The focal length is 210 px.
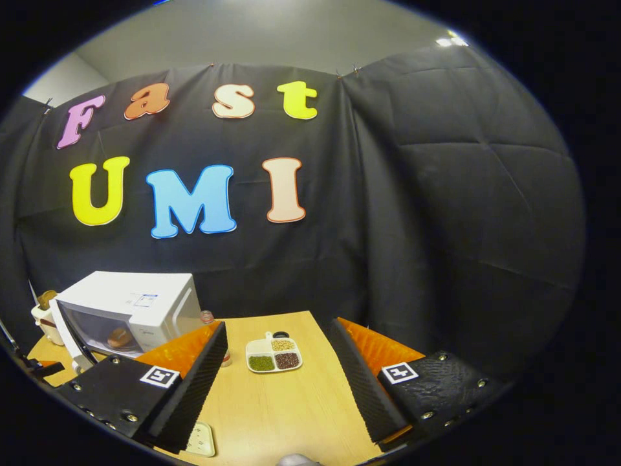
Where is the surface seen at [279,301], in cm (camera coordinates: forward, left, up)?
(85.6, 12.7, -34.0)

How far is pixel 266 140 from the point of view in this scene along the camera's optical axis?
0.760 meters

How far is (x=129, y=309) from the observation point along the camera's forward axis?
11.56 inches

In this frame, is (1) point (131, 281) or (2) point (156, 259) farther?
(2) point (156, 259)

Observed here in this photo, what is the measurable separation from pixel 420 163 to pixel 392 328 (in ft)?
2.146

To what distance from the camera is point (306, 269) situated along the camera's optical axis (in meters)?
0.878

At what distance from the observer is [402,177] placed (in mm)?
644

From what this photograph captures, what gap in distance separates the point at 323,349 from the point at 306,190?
676 mm

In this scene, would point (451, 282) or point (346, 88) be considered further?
point (346, 88)

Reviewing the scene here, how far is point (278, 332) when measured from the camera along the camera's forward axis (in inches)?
23.42

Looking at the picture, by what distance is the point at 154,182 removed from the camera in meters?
0.602

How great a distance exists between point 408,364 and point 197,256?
31.69 inches

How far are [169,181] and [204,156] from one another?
0.565 feet

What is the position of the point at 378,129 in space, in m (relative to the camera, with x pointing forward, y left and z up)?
(0.692, -0.283, 0.457)

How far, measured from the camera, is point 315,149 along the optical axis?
2.760ft

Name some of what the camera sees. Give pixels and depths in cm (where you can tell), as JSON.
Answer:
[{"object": "door", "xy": [69, 331]}, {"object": "microwave", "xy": [140, 301], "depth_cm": 33.6}]

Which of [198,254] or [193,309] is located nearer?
[193,309]

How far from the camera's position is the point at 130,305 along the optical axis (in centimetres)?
30.7
